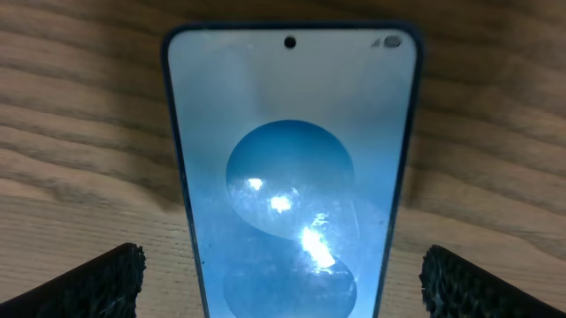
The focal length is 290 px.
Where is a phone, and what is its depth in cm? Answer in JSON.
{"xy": [292, 93], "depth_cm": 8.5}
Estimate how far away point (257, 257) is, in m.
0.109
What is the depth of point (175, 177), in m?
0.106
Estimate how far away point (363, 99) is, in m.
0.085
